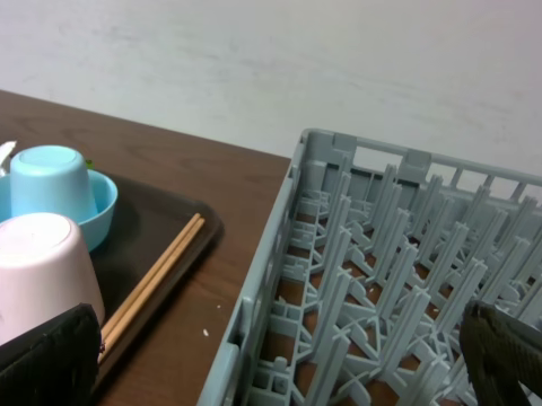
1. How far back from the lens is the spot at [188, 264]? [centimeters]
34.5 centimeters
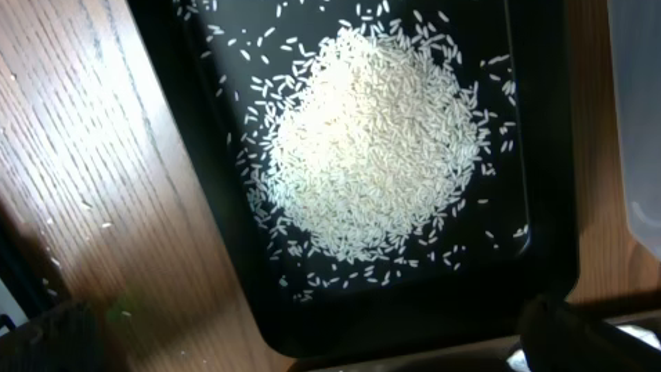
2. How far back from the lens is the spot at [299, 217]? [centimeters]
28.4 centimeters
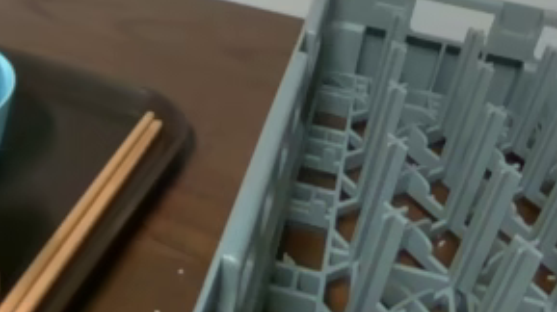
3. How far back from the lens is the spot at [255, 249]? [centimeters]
24.0 centimeters
